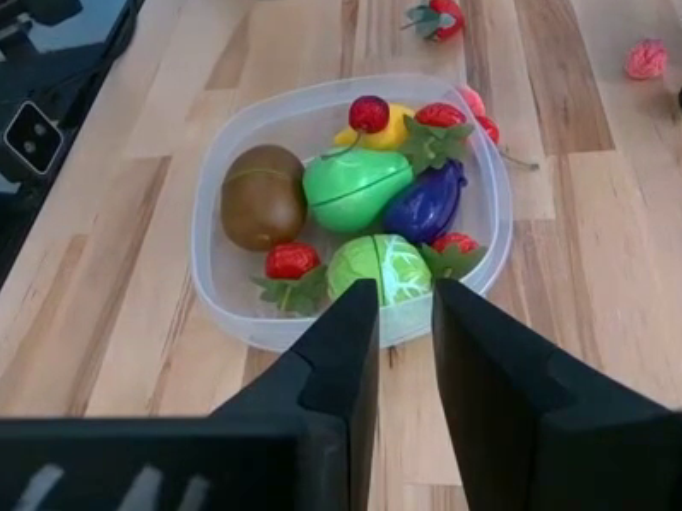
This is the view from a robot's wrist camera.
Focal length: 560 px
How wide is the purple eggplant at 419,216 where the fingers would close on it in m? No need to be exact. 0.03 m.
